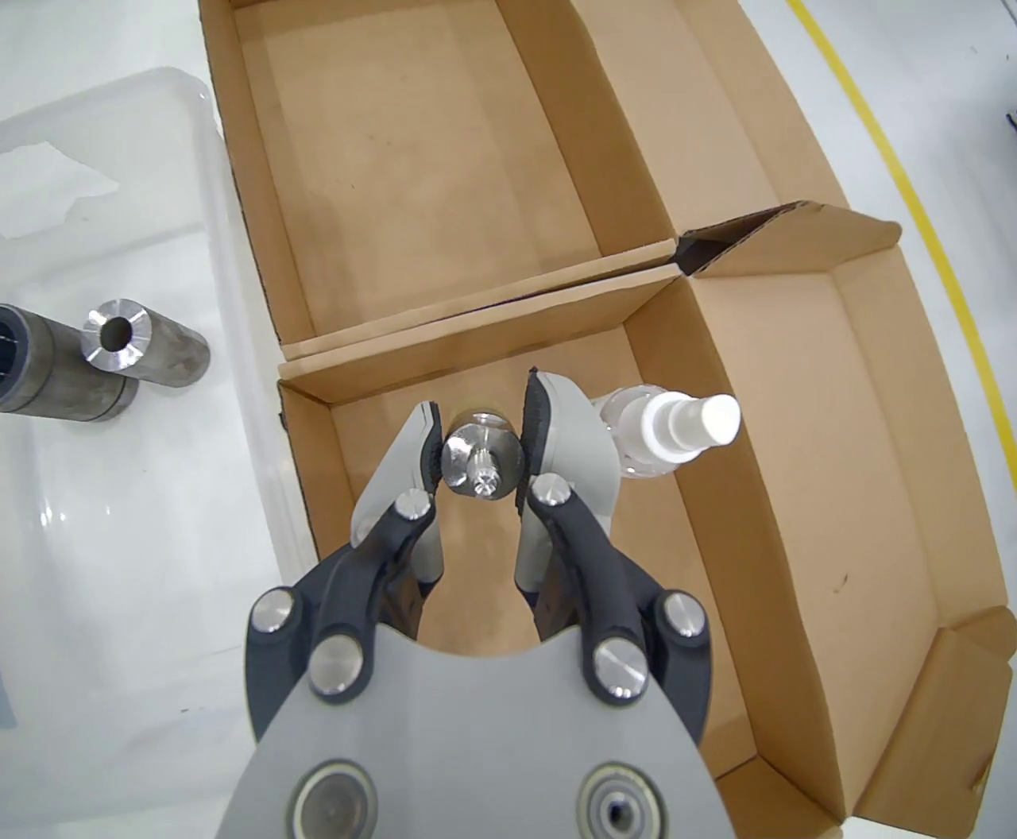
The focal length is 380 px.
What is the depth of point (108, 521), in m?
0.22
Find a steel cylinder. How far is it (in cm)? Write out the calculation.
Location: (125, 336)
Endpoints: (137, 378), (154, 310)
Span in the image = √((154 − 137)² + (378 − 310)²) = 70 px
Real span ≈ 3.7 cm
Depth = focal length × real span ÷ span in the image = 380 × 3.7 ÷ 70 = 20.1 cm
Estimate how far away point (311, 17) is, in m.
0.27
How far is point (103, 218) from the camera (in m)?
0.21
